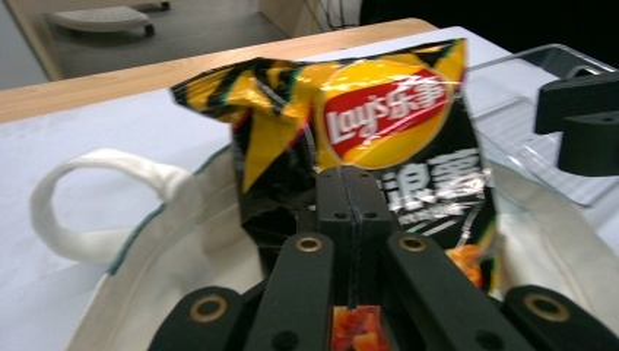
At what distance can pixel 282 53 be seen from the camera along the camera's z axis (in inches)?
19.26

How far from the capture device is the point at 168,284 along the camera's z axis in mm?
191

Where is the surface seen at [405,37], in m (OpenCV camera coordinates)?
(0.176, -0.255, 0.583)

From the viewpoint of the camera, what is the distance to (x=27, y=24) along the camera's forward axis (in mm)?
1043

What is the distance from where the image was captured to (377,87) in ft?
0.465

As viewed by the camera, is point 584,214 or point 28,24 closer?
point 584,214

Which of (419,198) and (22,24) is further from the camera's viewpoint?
(22,24)

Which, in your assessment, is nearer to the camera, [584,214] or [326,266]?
[326,266]

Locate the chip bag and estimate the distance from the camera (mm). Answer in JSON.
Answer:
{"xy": [351, 138], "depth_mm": 141}

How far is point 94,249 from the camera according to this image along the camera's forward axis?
202 mm

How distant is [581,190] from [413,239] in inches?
13.93

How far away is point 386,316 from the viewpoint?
0.075 m

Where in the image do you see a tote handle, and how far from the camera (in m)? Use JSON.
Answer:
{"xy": [95, 201], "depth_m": 0.255}

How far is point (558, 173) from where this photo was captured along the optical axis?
0.339 m

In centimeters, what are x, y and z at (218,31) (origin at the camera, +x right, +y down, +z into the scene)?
(-51.6, -81.0, 177.3)

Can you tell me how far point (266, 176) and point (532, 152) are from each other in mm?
347

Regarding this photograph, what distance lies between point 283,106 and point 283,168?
2.8cm

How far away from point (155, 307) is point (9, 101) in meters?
0.335

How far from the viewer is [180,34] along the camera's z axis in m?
1.699
